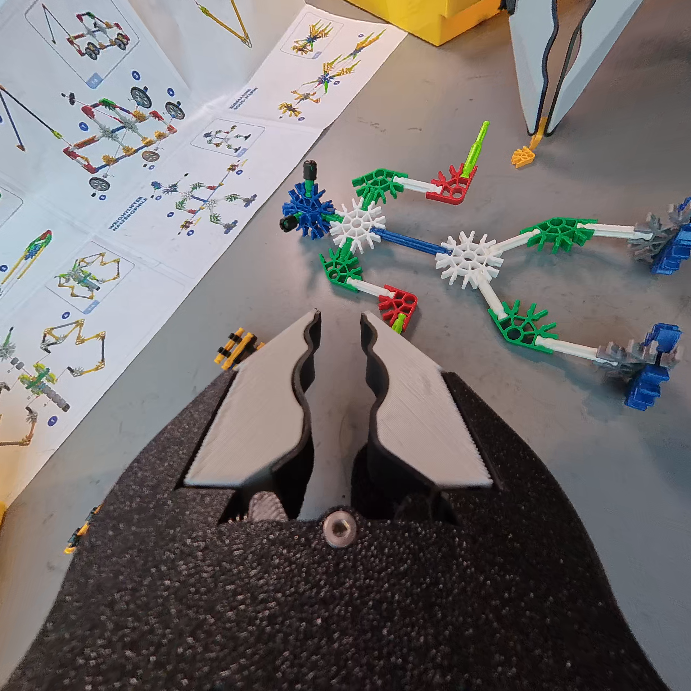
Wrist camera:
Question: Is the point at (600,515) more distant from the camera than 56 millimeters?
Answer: yes

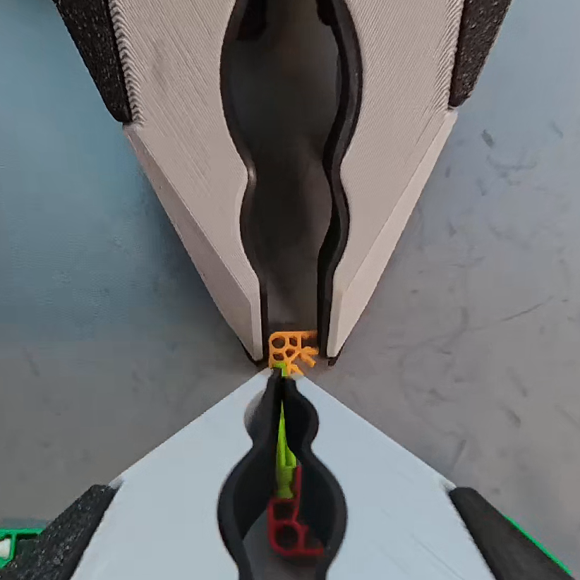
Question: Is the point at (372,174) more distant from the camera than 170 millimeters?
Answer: no

